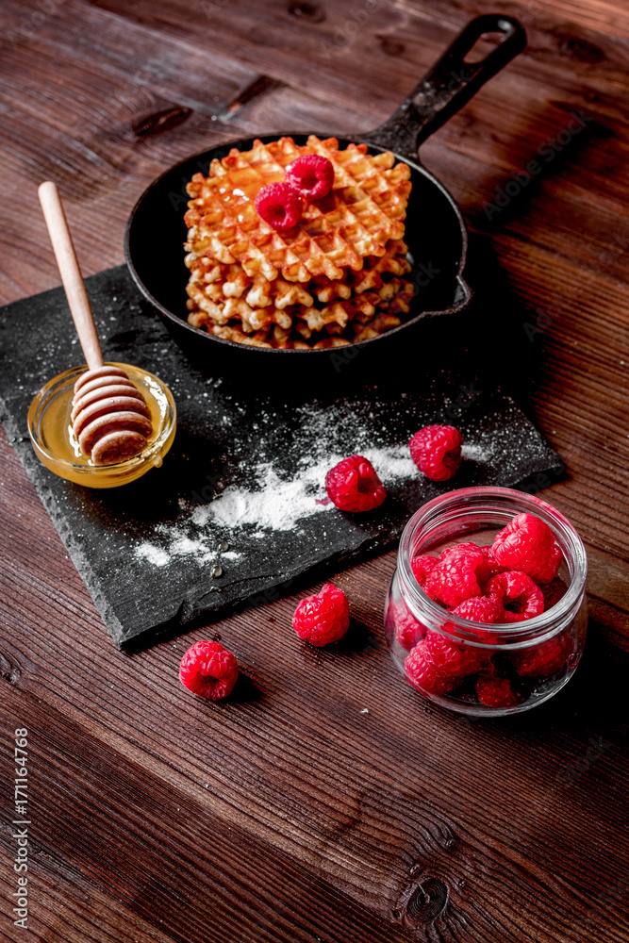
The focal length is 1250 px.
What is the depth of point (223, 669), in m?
0.475
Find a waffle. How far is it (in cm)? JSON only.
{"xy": [304, 257], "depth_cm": 55.2}
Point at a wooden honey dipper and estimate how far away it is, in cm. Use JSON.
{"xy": [100, 385], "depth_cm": 52.8}
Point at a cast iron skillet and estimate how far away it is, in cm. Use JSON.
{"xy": [422, 228], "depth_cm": 61.3}
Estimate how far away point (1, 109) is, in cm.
70.1
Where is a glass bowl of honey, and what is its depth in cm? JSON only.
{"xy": [68, 446], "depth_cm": 53.6}
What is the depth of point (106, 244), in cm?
63.8
